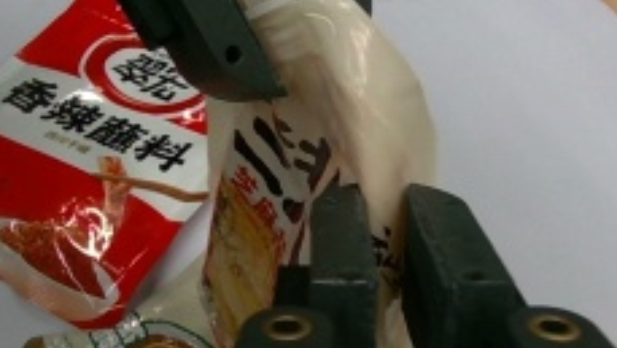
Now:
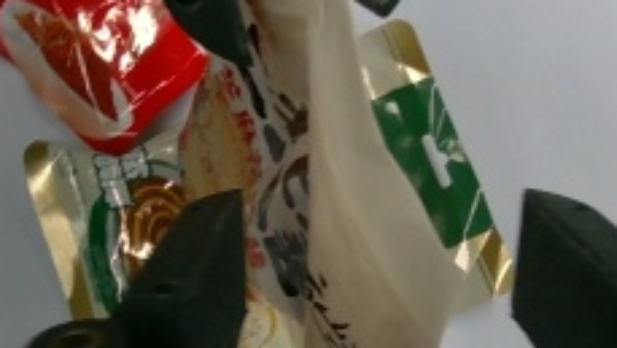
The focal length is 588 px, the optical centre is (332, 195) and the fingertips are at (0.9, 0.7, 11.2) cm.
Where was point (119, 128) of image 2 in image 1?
[108, 303]
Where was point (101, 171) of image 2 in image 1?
[99, 344]
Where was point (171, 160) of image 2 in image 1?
[163, 316]
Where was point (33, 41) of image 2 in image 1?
[13, 250]
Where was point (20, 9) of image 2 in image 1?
out of view
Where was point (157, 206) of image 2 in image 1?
out of view
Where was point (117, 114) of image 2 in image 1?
[103, 292]
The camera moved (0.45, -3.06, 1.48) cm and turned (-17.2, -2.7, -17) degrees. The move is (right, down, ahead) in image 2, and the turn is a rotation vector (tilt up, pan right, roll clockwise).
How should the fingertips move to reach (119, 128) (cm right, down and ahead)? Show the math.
Same point in image 1: (108, 303)
Lens distortion: small
Without the rotation = (108, 303) rotated by (17.2, 2.7, 17) degrees = (142, 62)
Disparity in y = 62 - 128 = -66 px
Pixels from centre = 62 - 195 = -133 px
Depth = (focal length · move down - pixels from centre · move ahead) / disparity = (588 · (-3.06) - (-133) · 1.48) / (-66) = (-1799.28 - (-196.84)) / (-66) = -1602.44 / (-66) = 24.3 cm
Right of the camera = (x - centre x) · depth / focal length = (119 - 332) · 24.3 / 588 = -8.8 cm
Down from the camera = (y - centre y) · depth / focal length = (128 - 195) · 24.3 / 588 = -2.8 cm
Offset = (right, down, depth) - fingertips = (-8.8, -2.8, 24.3) - (0.9, 0.7, 11.2) = (-9.7, -3.5, 13.1) cm
If I closed now, would that point be between the fingertips? no
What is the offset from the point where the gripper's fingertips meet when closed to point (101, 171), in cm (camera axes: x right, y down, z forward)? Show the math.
Same point in image 1: (99, 344)
Lens distortion: small
Without the rotation = (99, 344) rotated by (17.2, 2.7, 17) degrees = (127, 98)
Disparity in y = 98 - 171 = -73 px
Pixels from centre = 98 - 195 = -97 px
Depth = (focal length · move down - pixels from centre · move ahead) / disparity = (588 · (-3.06) - (-97) · 1.48) / (-73) = (-1799.28 - (-143.56)) / (-73) = -1655.72 / (-73) = 22.7 cm
Right of the camera = (x - centre x) · depth / focal length = (101 - 332) · 22.7 / 588 = -8.9 cm
Down from the camera = (y - centre y) · depth / focal length = (171 - 195) · 22.7 / 588 = -0.9 cm
Offset = (right, down, depth) - fingertips = (-8.9, -0.9, 22.7) - (0.9, 0.7, 11.2) = (-9.8, -1.6, 11.5) cm
If I closed now, would that point be between the fingertips? no
